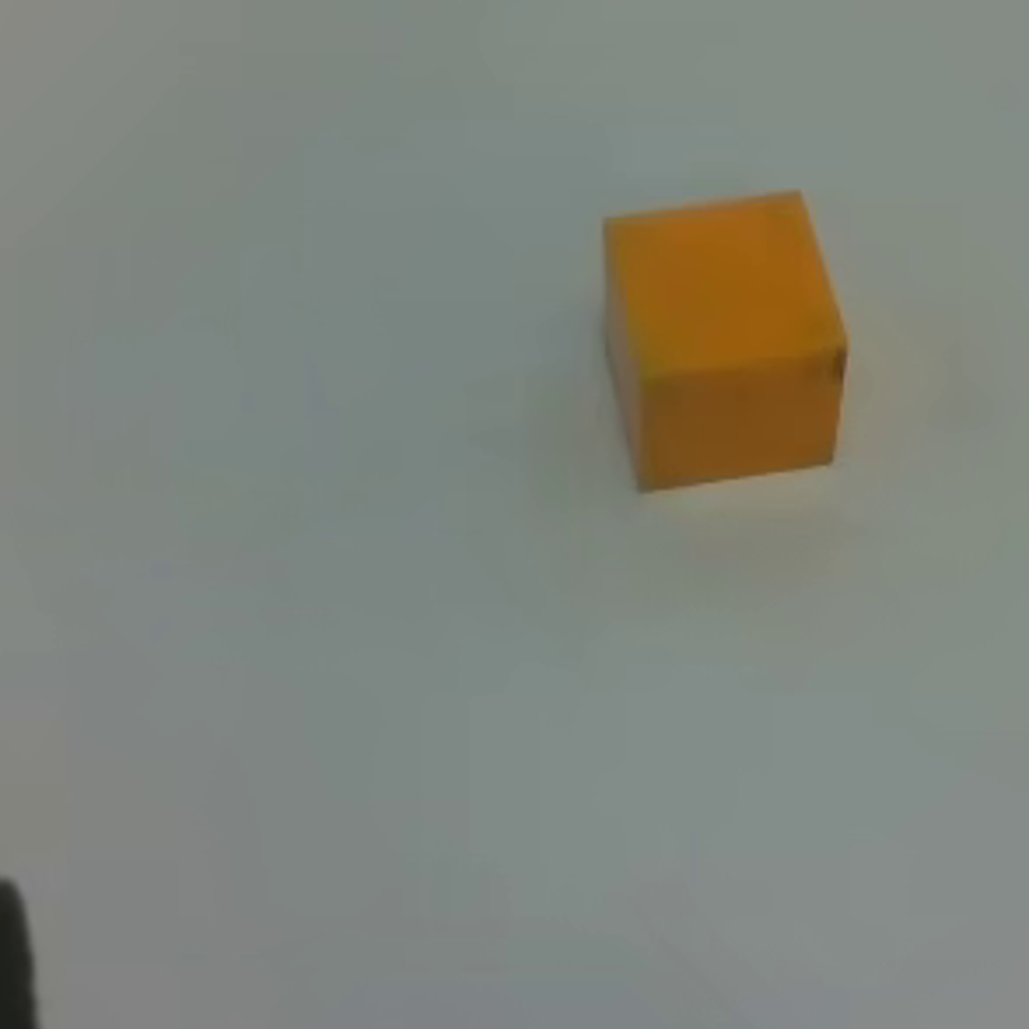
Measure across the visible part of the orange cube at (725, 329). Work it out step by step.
Physical span ≈ 5.5 cm
Edges: (707, 205), (748, 475)
Span in pixels = √((748 − 707)² + (475 − 205)²) = 273 px
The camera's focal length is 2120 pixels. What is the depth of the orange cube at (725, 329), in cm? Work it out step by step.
Depth = focal length × physical span / span in pixels = 2120 × 5.5 / 273 = 42.7 cm
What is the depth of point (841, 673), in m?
0.404
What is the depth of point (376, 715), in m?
0.398
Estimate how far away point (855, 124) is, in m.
0.492
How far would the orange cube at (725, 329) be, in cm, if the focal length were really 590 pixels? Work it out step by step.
Depth = focal length × physical span / span in pixels = 590 × 5.5 / 273 = 11.9 cm
